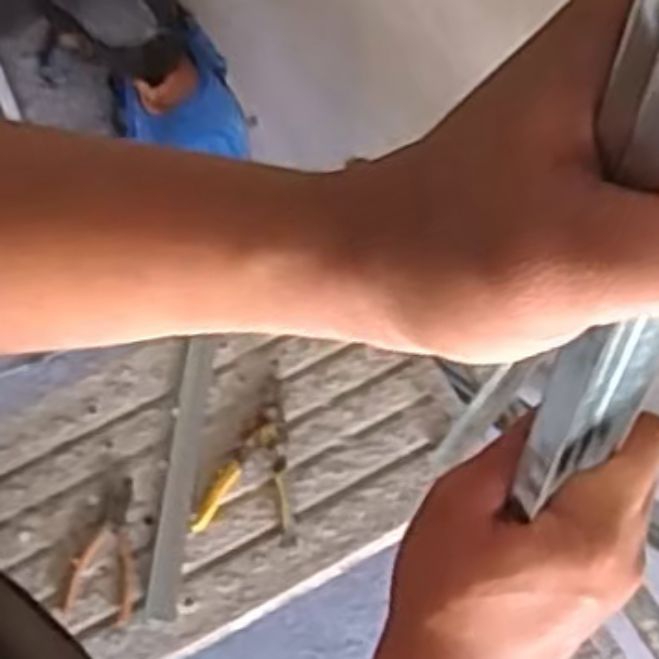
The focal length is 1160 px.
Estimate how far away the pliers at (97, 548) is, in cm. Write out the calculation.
Edges: (133, 487), (113, 618)
True size across the line of sight ≈ 17.0 cm
Size in pixels = √((133 - 113)² + (618 - 487)²) = 133 px
Distance = focal length · true size / size in pixels = 1160 · 17.0 / 133 = 148.3 cm
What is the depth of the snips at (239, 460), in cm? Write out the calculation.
Edges: (280, 380), (276, 527)
True size across the line of sight ≈ 19.5 cm
Size in pixels = √((280 - 276)² + (527 - 380)²) = 147 px
Distance = focal length · true size / size in pixels = 1160 · 19.5 / 147 = 153.9 cm
